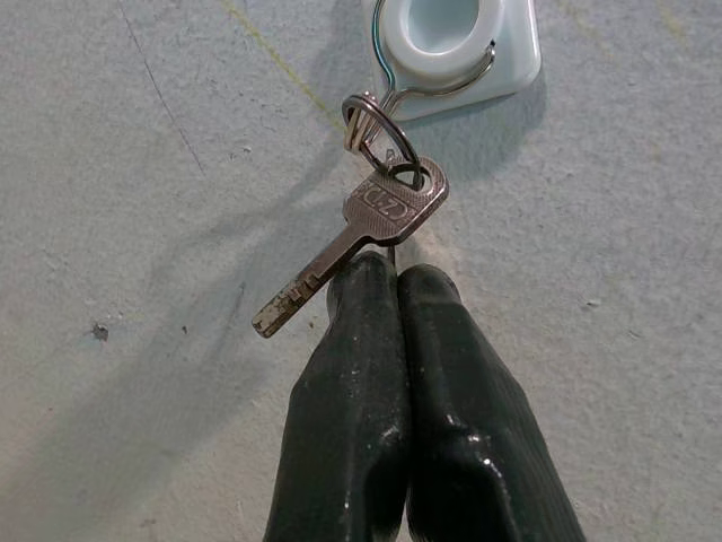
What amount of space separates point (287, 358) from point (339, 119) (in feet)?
0.239

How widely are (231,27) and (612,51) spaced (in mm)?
101

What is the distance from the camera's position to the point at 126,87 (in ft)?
0.493

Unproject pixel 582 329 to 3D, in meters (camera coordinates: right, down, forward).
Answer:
(0.054, 0.015, 0.111)

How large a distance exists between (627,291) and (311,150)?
0.285 feet

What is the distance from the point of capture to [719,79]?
9.3 cm

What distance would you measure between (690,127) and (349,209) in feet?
0.257

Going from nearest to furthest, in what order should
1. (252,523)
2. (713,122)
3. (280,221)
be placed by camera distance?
(713,122), (280,221), (252,523)

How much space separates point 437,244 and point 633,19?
63mm

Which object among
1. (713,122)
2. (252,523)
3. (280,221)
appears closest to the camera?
(713,122)

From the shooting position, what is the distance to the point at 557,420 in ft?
0.381

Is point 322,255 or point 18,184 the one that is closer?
point 322,255

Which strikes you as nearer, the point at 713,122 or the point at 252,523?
the point at 713,122

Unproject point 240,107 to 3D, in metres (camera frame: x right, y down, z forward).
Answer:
(-0.035, -0.047, 0.135)

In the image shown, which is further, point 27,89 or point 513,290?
point 27,89

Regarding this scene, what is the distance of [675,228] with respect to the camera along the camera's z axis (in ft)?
0.328

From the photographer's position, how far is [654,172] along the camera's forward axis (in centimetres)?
9.9

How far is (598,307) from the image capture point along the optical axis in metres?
0.108

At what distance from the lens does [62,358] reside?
0.185m

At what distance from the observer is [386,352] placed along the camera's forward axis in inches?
2.59

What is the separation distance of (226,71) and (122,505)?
0.173 meters

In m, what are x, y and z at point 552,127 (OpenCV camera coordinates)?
(0.044, -0.032, 0.105)

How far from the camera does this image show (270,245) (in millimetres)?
137
